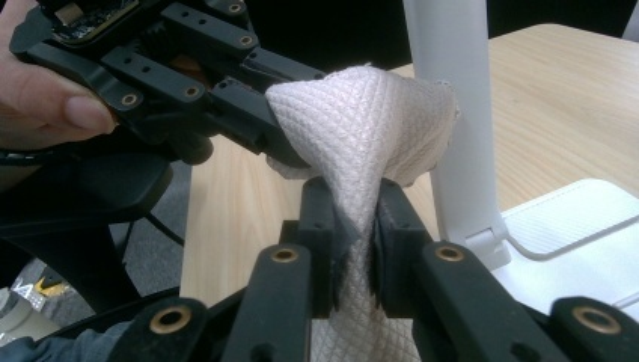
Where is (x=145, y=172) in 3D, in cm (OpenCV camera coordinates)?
(-16.6, -0.8, 31.2)

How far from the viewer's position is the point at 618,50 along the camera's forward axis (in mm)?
420

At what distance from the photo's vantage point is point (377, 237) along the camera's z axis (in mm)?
78

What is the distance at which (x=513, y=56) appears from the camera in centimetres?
46.9

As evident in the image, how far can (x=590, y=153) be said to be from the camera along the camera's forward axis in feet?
0.961

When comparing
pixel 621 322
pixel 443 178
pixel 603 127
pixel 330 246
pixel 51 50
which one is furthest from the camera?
pixel 603 127

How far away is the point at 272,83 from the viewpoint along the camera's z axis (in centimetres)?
13.8

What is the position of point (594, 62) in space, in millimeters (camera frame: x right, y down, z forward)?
(346, -149, 409)

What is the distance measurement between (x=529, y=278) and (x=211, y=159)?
0.362 m

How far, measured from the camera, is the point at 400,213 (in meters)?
0.076

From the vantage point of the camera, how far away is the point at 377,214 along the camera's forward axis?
0.081 m

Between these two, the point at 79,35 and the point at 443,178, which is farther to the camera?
the point at 443,178

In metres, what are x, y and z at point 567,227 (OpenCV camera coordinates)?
(0.166, 0.031, 0.217)

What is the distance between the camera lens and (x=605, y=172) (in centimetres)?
27.2

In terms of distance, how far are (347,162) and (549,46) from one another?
539mm

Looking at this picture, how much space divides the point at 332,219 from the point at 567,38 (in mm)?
582

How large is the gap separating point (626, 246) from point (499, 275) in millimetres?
79

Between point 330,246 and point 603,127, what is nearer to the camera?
point 330,246

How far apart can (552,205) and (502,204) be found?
0.040 m

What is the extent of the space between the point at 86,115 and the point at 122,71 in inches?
0.87

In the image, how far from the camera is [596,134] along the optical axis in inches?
12.18

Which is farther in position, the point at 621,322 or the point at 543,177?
the point at 543,177

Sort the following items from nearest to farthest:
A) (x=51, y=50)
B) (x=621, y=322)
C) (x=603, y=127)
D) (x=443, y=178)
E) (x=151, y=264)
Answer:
(x=621, y=322), (x=51, y=50), (x=443, y=178), (x=603, y=127), (x=151, y=264)
